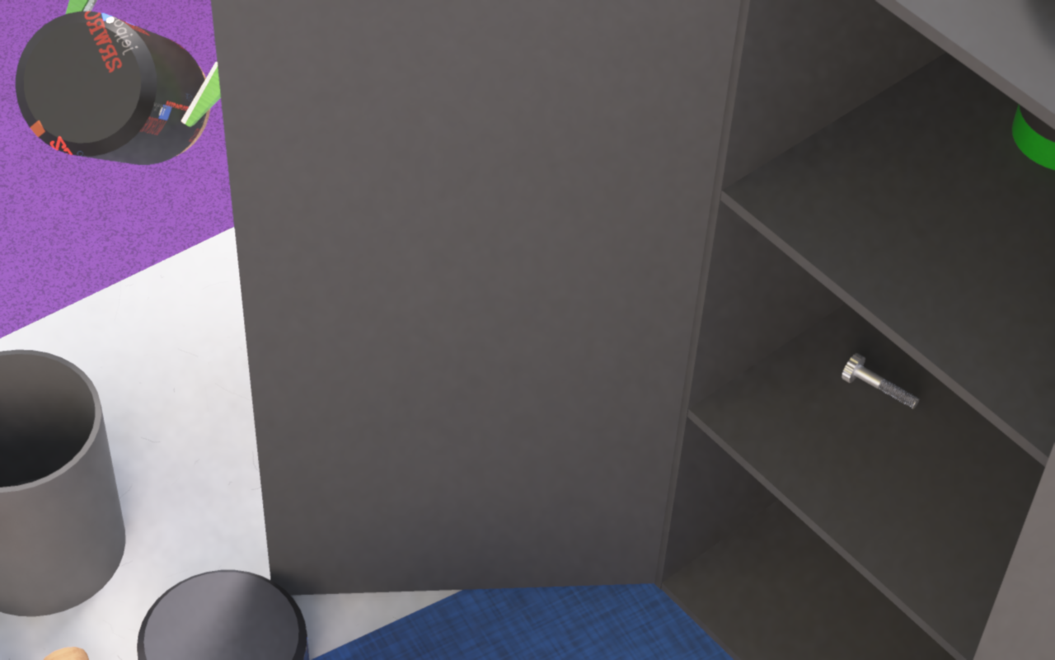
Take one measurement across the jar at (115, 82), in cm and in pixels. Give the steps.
Real span ≈ 6.5 cm
Endpoints: (91, 157), (134, 25)
Span in pixels = sqrt((134 - 91)^2 + (157 - 25)^2) = 139 px
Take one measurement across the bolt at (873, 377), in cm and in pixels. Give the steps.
Real span ≈ 3.8 cm
Endpoints: (846, 364), (918, 400)
Span in pixels = sqrt((918 - 846)^2 + (400 - 364)^2) = 80 px
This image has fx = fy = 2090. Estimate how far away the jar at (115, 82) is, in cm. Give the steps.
Depth = focal length * real span / span in pixels = 2090 * 6.5 / 139 = 97.7 cm
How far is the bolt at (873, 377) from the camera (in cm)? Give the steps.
Depth = focal length * real span / span in pixels = 2090 * 3.8 / 80 = 99.3 cm
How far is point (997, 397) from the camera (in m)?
0.82
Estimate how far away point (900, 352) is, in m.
1.02
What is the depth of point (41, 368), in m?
1.07
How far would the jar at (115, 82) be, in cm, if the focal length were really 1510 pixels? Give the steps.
Depth = focal length * real span / span in pixels = 1510 * 6.5 / 139 = 70.6 cm
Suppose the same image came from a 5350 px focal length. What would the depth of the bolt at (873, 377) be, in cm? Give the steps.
Depth = focal length * real span / span in pixels = 5350 * 3.8 / 80 = 254.1 cm
